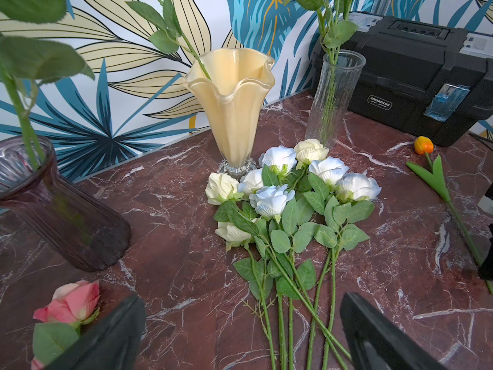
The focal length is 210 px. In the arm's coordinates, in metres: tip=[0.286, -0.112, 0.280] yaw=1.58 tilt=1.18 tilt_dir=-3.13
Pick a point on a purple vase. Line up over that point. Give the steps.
Purple vase: at (81, 228)
Going straight down, the gripper lands at: (244, 350)
Gap right in the picture ≈ -0.238 m
Gap up in the picture ≈ 0.128 m
Picture right, in the arm's axes = (cos(yaw), sin(yaw)) = (cos(1.58), sin(1.58)) = (-0.009, 1.000)
Picture up, in the arm's axes = (-sin(yaw), cos(yaw)) = (-1.000, -0.009)
Move = gap right × picture right + gap up × picture up = -0.238 × (-0.009, 1.000) + 0.128 × (-1.000, -0.009) = (-0.126, -0.239) m
Target = tip + move = (0.286, -0.112) + (-0.126, -0.239) = (0.160, -0.351) m
Length of the move = √((-0.126)² + (-0.239)²) = 0.270 m
Lined up already (within 0.02 m)? 0.270 ≥ 0.02, so no
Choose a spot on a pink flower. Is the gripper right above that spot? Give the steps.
Pink flower: at (71, 307)
Going straight down, the gripper lands at: (244, 350)
Gap right in the picture ≈ -0.250 m
Gap up in the picture ≈ 0.044 m
Picture right, in the arm's axes = (cos(yaw), sin(yaw)) = (cos(1.58), sin(1.58)) = (-0.009, 1.000)
Picture up, in the arm's axes = (-sin(yaw), cos(yaw)) = (-1.000, -0.009)
Move = gap right × picture right + gap up × picture up = -0.250 × (-0.009, 1.000) + 0.044 × (-1.000, -0.009) = (-0.042, -0.250) m
Target = tip + move = (0.286, -0.112) + (-0.042, -0.250) = (0.244, -0.362) m
Length of the move = √((-0.042)² + (-0.250)²) = 0.254 m
Lined up (within 0.02 m)? 0.254 ≥ 0.02, so no
